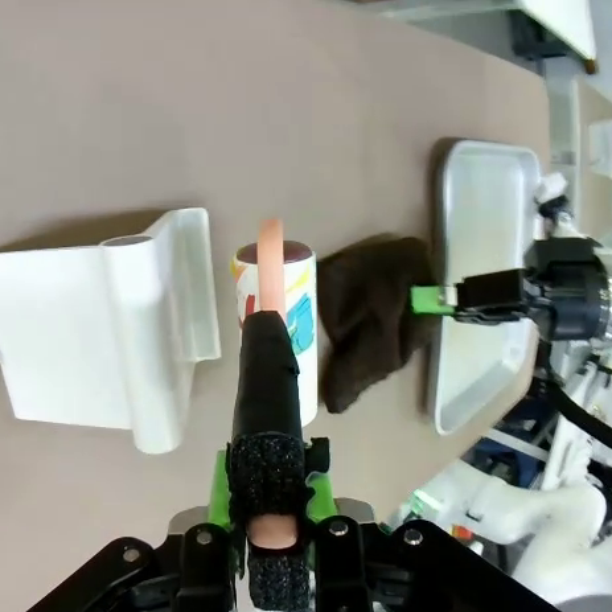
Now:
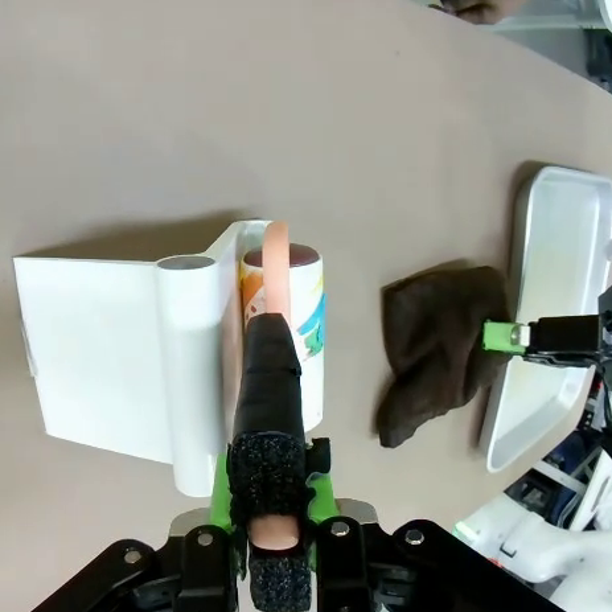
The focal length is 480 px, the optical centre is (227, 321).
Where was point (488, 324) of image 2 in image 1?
[414, 289]
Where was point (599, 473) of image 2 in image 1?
[560, 439]
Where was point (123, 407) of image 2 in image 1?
[83, 381]
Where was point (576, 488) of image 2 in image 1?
[538, 455]
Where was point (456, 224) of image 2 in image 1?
[377, 200]
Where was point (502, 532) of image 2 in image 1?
[467, 498]
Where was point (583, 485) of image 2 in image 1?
[545, 452]
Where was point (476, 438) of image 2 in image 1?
[422, 402]
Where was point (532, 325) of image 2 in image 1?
[458, 286]
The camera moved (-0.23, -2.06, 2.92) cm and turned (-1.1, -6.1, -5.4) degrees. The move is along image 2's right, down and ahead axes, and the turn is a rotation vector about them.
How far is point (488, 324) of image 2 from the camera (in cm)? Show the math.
Same point in image 1: (414, 289)
Lens distortion: too large to triangulate
Estimated depth ≈ 36.4 cm
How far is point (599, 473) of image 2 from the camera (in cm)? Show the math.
Same point in image 1: (560, 439)
Lens distortion: too large to triangulate
Estimated depth ≈ 151.5 cm
